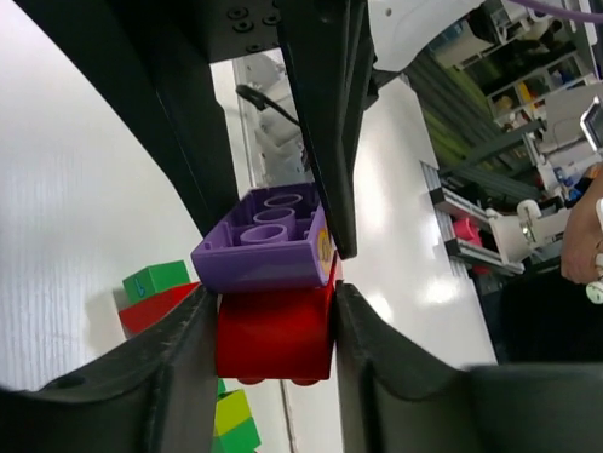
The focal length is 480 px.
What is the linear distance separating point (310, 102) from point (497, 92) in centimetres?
596.2

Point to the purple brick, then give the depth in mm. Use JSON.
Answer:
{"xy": [268, 251], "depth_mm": 118}

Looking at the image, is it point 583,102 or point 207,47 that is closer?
point 207,47

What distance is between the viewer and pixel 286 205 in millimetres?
155

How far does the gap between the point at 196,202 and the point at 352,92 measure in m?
0.066

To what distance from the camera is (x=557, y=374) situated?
0.112 feet

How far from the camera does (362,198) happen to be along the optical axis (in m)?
0.693

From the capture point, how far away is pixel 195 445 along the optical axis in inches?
3.98

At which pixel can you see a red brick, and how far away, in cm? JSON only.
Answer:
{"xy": [273, 333], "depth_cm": 12.6}

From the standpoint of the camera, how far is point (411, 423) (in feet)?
0.149

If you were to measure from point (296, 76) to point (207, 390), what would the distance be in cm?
8.1

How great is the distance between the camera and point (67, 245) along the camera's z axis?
320 mm

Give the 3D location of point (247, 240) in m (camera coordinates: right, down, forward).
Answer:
(-0.015, 0.004, 0.130)

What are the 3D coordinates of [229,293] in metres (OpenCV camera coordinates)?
(-0.020, 0.019, 0.134)

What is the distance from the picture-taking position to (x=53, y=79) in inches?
14.14

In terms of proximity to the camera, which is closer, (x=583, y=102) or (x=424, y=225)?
(x=424, y=225)

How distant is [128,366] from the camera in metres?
0.082

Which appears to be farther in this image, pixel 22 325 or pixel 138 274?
pixel 138 274

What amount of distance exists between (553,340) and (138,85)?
1.063 meters
